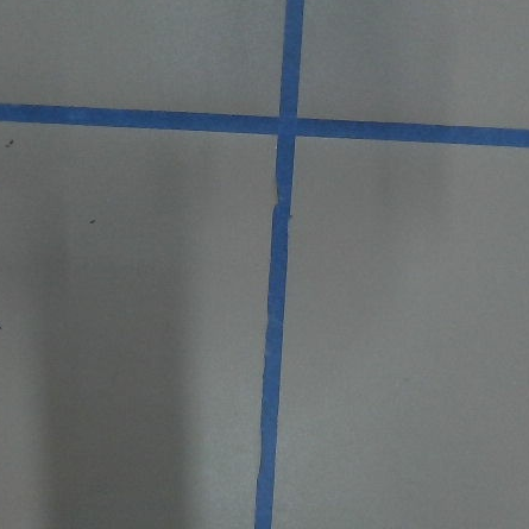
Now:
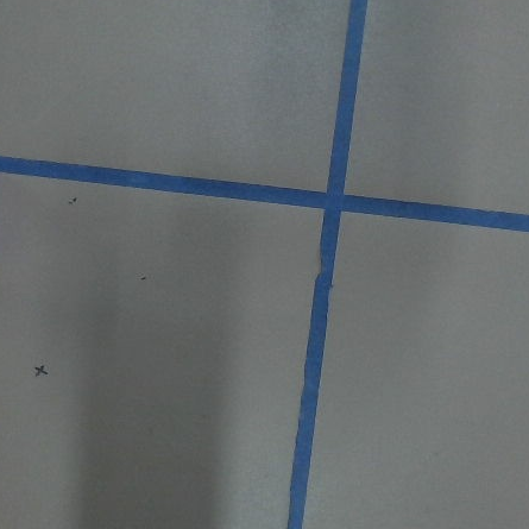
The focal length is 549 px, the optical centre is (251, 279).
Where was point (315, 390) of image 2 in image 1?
[280, 325]
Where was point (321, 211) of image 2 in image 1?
[274, 137]
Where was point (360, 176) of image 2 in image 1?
[313, 97]
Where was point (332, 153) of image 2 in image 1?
[282, 74]
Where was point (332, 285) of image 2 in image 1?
[290, 216]
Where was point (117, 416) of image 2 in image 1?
[77, 366]
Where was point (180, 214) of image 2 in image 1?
[125, 150]
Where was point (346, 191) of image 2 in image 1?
[299, 115]
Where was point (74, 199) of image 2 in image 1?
[10, 141]
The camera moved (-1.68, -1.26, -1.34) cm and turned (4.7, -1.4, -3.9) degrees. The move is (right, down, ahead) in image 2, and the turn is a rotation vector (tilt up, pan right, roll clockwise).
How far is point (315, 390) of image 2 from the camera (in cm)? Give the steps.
In image 1: (280, 325)
Lens distortion: small
With the camera's turn undone = (280, 325) rotated by (-4.7, 1.4, 3.9) degrees = (289, 373)
Parallax in x = 289 - 315 = -26 px
Pixels from centre = 289 - 251 = 38 px
Depth = (focal length · move right - pixels from centre · move ahead) / parallax = (549 · (-1.68) - 38 · (-1.34)) / (-26) = (-922.32 - (-50.92)) / (-26) = -871.4 / (-26) = 33.5 cm
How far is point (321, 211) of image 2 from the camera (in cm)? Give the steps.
In image 1: (274, 137)
Lens distortion: small
With the camera's turn undone = (274, 137) rotated by (-4.7, 1.4, 3.9) degrees = (295, 186)
Parallax in x = 295 - 321 = -26 px
Pixels from centre = 295 - 251 = 44 px
Depth = (focal length · move right - pixels from centre · move ahead) / parallax = (549 · (-1.68) - 44 · (-1.34)) / (-26) = (-922.32 - (-58.96)) / (-26) = -863.36 / (-26) = 33.2 cm
